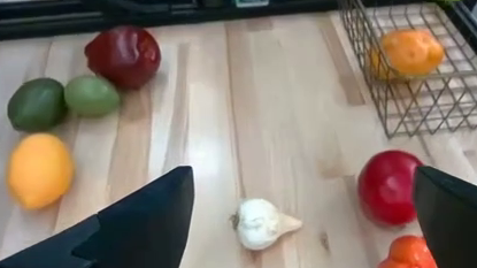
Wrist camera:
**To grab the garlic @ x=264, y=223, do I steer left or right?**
left

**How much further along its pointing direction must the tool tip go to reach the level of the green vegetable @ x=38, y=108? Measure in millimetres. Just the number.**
291

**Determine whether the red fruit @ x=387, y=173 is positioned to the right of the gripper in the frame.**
yes

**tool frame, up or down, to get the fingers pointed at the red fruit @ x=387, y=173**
down

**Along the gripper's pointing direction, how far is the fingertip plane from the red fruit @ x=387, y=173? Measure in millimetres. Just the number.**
205

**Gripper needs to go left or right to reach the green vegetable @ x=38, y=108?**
left

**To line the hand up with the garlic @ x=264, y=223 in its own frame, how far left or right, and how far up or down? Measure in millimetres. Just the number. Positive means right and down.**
[-21, 143]

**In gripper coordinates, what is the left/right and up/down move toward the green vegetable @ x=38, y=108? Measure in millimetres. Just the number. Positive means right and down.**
[-274, 74]

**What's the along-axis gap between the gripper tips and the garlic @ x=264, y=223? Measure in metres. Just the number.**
0.180

